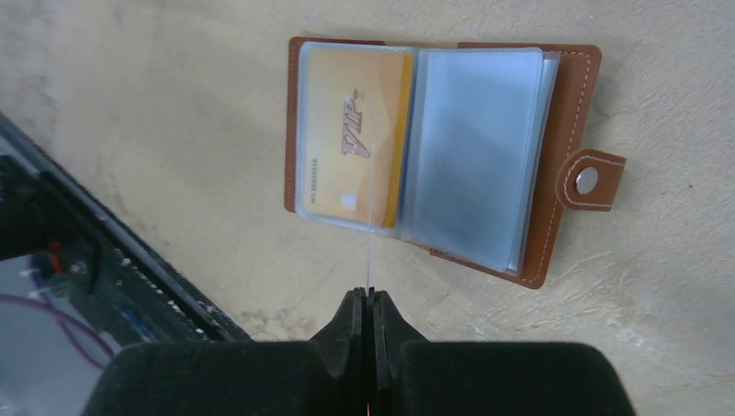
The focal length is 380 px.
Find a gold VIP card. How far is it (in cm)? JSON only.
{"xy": [355, 77], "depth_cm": 18.2}
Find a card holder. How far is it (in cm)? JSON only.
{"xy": [562, 164], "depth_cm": 14.6}
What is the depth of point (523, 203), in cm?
15.6
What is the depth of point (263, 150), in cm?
24.9
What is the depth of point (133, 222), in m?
0.348
